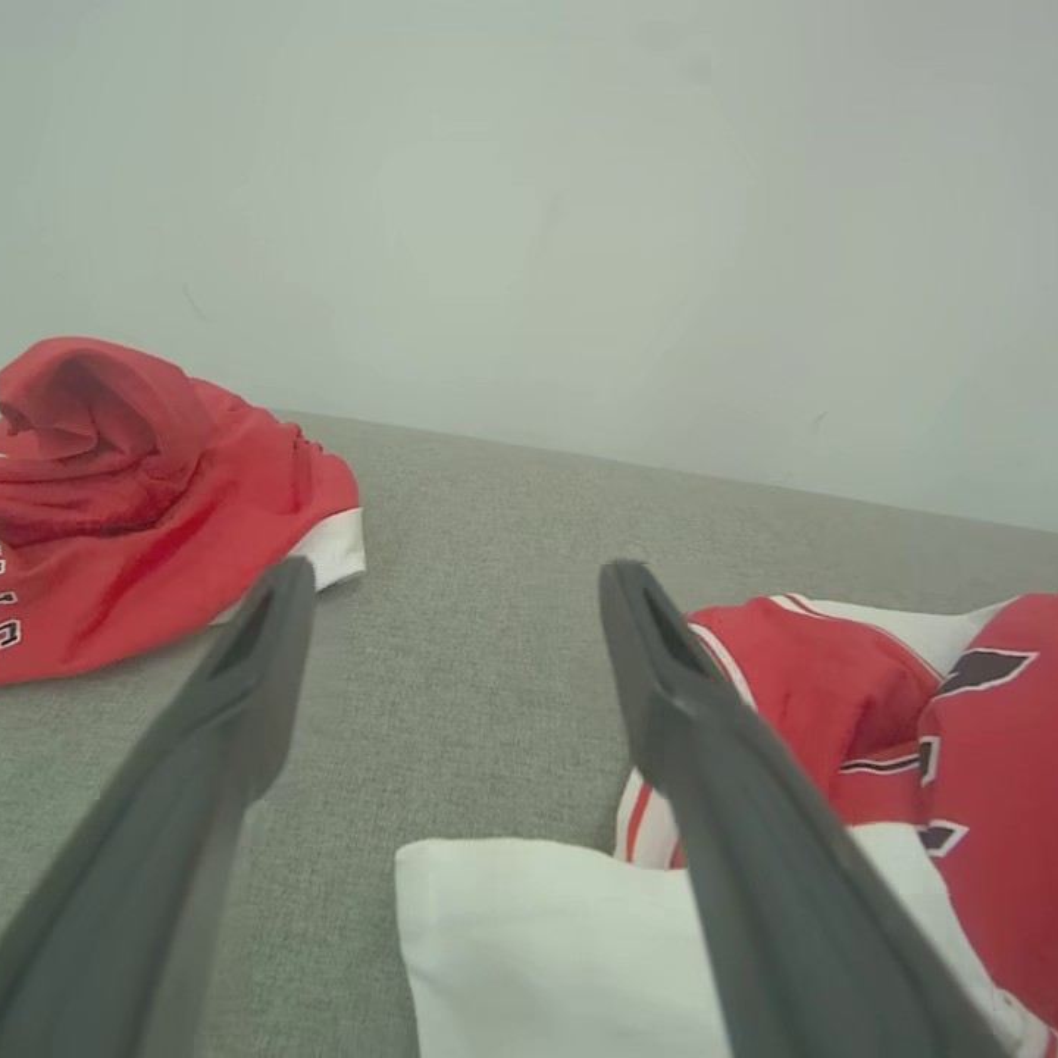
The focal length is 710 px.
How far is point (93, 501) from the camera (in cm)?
26.9
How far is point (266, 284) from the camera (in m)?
0.633
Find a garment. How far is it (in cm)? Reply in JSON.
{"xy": [80, 538], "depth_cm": 26.9}
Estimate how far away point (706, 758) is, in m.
0.077
